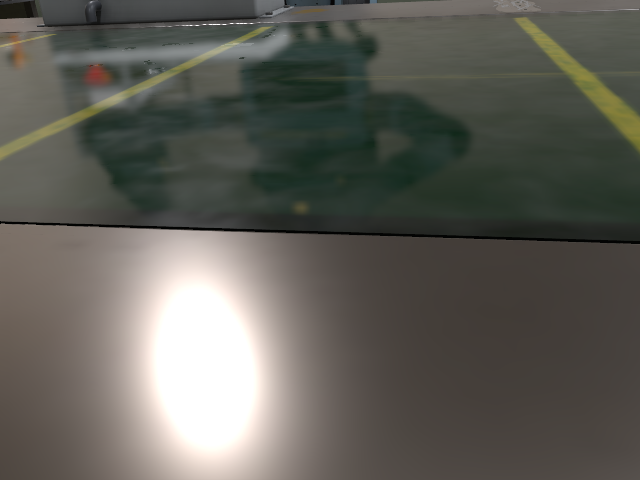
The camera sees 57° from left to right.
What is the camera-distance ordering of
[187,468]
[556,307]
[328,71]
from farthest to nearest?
[328,71], [556,307], [187,468]

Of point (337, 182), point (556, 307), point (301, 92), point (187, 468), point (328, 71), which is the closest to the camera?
point (187, 468)

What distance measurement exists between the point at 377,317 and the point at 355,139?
169mm

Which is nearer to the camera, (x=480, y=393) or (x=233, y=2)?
(x=480, y=393)

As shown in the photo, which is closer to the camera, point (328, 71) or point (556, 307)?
point (556, 307)

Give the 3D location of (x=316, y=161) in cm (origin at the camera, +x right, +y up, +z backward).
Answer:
(-0.2, 3.7, -28.0)

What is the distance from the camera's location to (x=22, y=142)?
339mm

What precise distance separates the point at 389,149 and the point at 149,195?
0.117m

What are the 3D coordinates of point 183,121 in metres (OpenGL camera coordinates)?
(-0.084, 0.073, -0.363)

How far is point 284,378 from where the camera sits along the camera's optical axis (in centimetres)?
13.7

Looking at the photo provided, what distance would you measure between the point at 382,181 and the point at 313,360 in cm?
12.5

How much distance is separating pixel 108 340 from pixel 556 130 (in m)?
0.247

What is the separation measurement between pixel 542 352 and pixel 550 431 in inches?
1.03

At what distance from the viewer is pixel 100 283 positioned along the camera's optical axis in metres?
0.182

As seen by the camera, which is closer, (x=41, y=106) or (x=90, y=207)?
(x=90, y=207)

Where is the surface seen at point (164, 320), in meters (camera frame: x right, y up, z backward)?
(-0.043, -0.022, -0.162)

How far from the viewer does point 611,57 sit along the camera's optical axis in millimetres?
477

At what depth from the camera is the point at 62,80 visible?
518mm

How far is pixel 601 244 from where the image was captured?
18.8 centimetres

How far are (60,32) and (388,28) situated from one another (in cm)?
51.3

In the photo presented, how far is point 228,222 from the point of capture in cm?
22.1

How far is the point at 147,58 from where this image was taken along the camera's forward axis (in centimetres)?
60.8

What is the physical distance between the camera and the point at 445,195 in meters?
0.234
